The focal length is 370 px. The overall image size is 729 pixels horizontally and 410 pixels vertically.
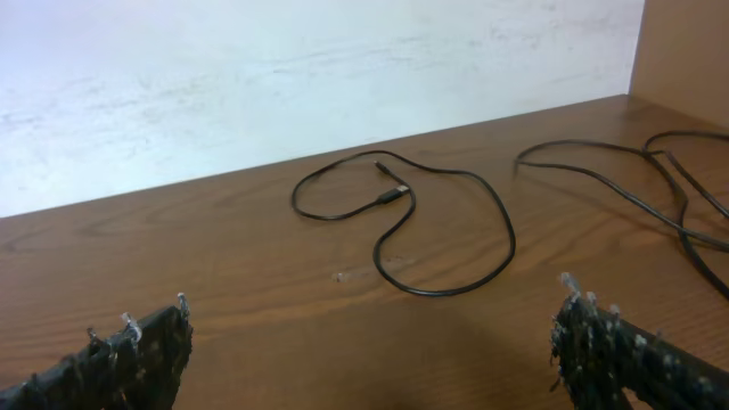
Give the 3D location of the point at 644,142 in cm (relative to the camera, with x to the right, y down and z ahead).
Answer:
(37.5, -8.0, 48.5)

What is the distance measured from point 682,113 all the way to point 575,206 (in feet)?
1.037

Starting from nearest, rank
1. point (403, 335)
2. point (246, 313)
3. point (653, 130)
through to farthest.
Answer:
point (403, 335), point (246, 313), point (653, 130)

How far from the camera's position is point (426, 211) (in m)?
0.430

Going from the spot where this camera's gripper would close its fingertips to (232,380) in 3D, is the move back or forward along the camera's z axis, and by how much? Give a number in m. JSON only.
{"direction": "forward", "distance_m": 0.184}

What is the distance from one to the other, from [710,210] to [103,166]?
779 mm

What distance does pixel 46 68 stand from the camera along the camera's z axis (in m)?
0.500

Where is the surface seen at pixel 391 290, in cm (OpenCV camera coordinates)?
(2.7, 7.8, 33.2)

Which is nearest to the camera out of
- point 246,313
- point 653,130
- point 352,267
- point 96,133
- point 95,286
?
point 246,313

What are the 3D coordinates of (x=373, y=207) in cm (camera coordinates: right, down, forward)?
(1.5, 0.5, 45.3)

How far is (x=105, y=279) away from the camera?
41.2cm

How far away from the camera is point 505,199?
1.389 feet

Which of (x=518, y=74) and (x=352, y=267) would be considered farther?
(x=518, y=74)

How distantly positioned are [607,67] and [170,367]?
2.433 ft

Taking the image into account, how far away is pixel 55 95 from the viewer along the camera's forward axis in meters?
0.517

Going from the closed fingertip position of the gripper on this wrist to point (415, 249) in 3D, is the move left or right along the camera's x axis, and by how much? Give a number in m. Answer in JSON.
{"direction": "right", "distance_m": 0.055}

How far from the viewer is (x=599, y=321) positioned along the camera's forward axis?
0.081 meters

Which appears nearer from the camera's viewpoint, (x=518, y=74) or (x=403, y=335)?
(x=403, y=335)

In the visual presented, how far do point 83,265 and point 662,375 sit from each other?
0.544m

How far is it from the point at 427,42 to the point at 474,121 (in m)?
0.156

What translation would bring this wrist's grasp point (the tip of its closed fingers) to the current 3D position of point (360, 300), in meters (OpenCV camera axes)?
(0.000, 0.051, 0.233)

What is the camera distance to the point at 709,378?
2.39 inches

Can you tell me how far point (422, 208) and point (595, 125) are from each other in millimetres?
328

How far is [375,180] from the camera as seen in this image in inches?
20.16

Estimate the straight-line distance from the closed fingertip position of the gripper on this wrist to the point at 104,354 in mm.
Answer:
55

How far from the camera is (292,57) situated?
1.754 feet

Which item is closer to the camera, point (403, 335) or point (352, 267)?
point (403, 335)
